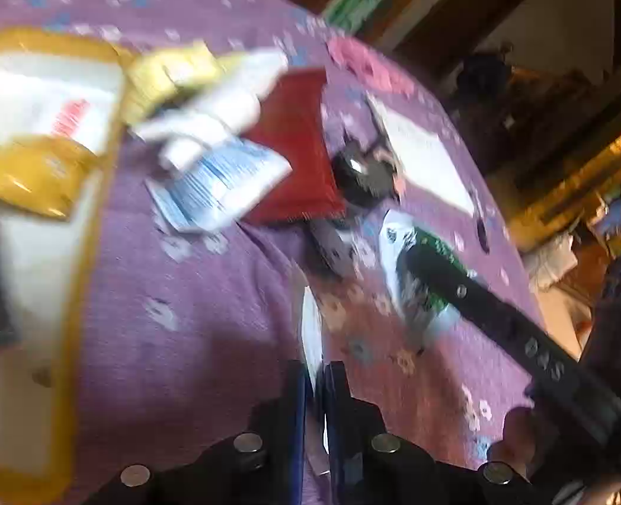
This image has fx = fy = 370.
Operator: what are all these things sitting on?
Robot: a purple floral tablecloth
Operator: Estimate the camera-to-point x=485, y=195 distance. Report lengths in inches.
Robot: 24.5 inches
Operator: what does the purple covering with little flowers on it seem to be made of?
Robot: it looks like it's made of fabric.
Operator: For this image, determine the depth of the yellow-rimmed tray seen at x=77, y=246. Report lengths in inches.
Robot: 6.8 inches
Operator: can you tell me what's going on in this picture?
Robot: a black gripper is over a purple flowered cloth, with a thin whitish piece at its jaws, a yellow-rimmed tray on the left and an assortment of small packets and other items further back.
